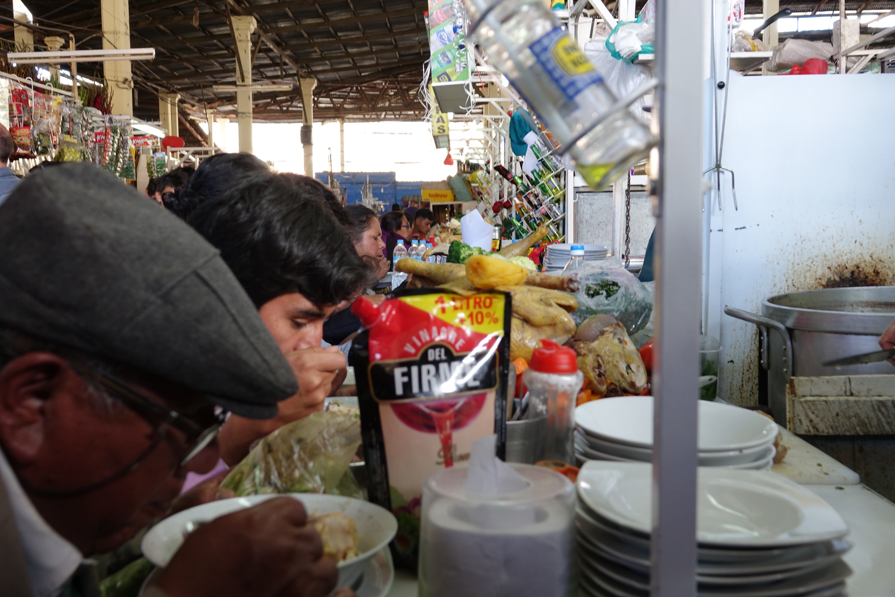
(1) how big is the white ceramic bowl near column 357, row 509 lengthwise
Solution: 8.3 inches
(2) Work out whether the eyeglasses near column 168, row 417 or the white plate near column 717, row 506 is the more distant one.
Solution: the white plate
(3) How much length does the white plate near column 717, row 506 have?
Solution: 8.7 inches
